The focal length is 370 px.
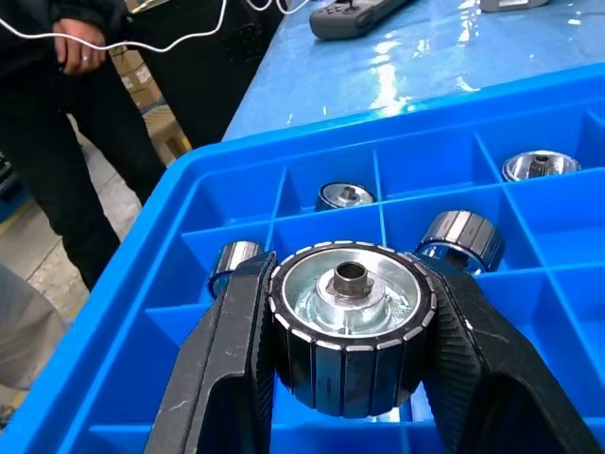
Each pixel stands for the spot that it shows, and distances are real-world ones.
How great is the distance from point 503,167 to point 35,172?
98.3 centimetres

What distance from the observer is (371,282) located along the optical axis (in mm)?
77

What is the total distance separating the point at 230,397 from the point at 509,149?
0.587 ft

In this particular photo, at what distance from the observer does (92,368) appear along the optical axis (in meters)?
0.125

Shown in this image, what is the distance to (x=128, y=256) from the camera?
15.9 centimetres

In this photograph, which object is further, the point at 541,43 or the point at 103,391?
the point at 541,43

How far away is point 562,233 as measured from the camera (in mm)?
163

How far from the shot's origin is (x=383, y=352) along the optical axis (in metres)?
0.067

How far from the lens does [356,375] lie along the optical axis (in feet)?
0.229

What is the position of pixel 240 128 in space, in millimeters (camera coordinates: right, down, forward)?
(-54, -94, 347)

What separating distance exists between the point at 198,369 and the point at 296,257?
36 mm

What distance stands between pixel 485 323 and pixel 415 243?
108mm

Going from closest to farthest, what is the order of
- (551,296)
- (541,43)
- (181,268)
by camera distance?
1. (551,296)
2. (181,268)
3. (541,43)

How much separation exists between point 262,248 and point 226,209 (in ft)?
0.177

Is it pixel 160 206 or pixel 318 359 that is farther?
pixel 160 206

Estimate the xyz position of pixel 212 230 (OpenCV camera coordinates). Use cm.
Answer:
(-4.2, 0.1, 18.1)

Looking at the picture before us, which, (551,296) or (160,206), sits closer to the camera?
(551,296)

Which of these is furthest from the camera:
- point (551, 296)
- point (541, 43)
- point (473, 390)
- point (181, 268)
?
point (541, 43)

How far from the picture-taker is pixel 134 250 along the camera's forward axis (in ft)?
0.531

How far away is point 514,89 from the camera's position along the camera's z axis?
0.171 metres

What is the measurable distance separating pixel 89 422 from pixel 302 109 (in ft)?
0.954

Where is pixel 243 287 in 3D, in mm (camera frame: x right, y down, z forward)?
(-11, 12, 77)

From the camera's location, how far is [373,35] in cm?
43.8
